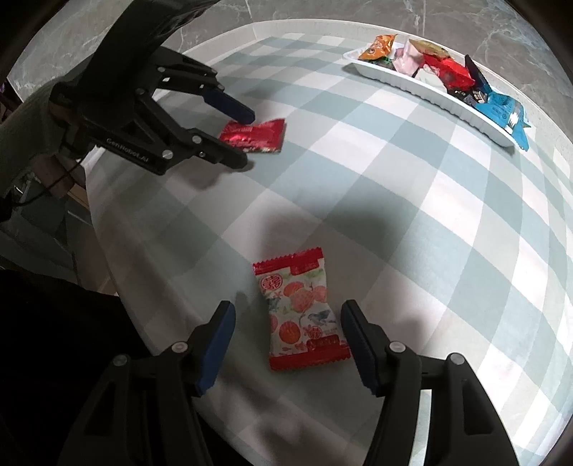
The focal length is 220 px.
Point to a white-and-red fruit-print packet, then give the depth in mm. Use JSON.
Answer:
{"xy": [303, 308], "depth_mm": 114}

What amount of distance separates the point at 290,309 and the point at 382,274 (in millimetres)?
59

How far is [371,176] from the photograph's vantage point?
0.152 meters

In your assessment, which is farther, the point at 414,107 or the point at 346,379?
the point at 414,107

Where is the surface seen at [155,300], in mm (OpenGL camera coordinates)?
(-99, -42, -141)

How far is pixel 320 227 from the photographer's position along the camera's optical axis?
0.142 m

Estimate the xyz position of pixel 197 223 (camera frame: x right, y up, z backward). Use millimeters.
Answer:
(-71, 18, -164)

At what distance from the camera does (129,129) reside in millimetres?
93

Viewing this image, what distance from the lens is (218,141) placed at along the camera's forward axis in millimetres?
142

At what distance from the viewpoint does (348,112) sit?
0.622 feet

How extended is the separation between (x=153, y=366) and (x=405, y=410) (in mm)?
89

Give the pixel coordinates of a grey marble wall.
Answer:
(322, 14)

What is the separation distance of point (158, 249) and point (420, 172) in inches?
8.90

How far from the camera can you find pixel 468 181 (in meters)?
0.135

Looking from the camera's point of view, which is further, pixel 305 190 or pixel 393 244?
pixel 305 190

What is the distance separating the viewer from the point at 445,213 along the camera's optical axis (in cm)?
12.9

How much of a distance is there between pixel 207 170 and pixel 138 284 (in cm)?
11.9

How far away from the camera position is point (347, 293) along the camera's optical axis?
0.402ft

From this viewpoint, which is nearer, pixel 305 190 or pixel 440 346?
pixel 440 346
